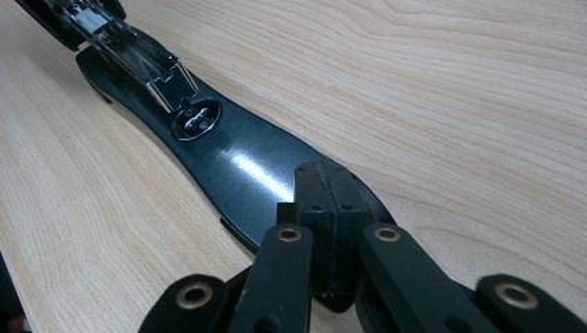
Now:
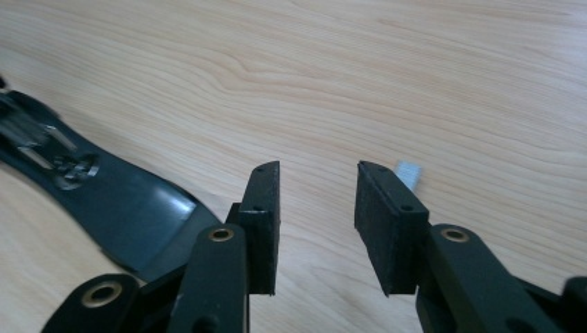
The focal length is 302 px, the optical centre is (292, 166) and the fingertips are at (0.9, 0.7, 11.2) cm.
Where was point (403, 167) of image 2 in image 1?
out of view
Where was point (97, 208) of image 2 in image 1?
[218, 167]
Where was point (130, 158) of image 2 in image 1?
[254, 109]
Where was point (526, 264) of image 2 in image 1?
out of view
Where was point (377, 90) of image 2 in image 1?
out of view
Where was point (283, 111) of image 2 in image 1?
[452, 64]
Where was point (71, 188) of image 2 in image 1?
[189, 138]
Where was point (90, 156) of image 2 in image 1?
[210, 102]
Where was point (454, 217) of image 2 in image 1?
out of view
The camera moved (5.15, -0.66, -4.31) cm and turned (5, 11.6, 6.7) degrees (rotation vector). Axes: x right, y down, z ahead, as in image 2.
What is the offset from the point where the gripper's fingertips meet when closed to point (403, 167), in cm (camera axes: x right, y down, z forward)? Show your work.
Match in image 1: out of view, so can't triangulate
Depth by eye: about 16.9 cm
Right of the camera = (x - centre x) * depth / focal length = (403 - 292) * 16.9 / 302 = 6.2 cm
Down from the camera = (y - centre y) * depth / focal length = (167 - 166) * 16.9 / 302 = 0.1 cm
From the fingertips = (right, down, depth) - fingertips = (6.2, 0.1, 16.9) - (0.9, 0.7, 11.2) = (5.3, -0.6, 5.7) cm
Would the fingertips close on that exact spot? no
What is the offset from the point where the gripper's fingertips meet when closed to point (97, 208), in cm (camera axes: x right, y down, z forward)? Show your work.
Match in image 1: (218, 167)
Lens distortion: small
With the camera's turn undone = (218, 167) rotated by (-5, -11.6, -6.7) degrees = (151, 208)
Parallax in x = 151 - 97 = 54 px
Pixels from centre = 151 - 292 = -141 px
Depth = (focal length * move right - pixels from centre * move ahead) / parallax = (302 * 5.15 - (-141) * (-4.31)) / 54 = (1555.3 - 607.71) / 54 = 947.59 / 54 = 17.5 cm
Right of the camera = (x - centre x) * depth / focal length = (97 - 292) * 17.5 / 302 = -11.3 cm
Down from the camera = (y - centre y) * depth / focal length = (208 - 166) * 17.5 / 302 = 2.4 cm
From the fingertips = (right, down, depth) - fingertips = (-11.3, 2.4, 17.5) - (0.9, 0.7, 11.2) = (-12.2, 1.7, 6.3) cm
Would the fingertips close on that exact spot? no
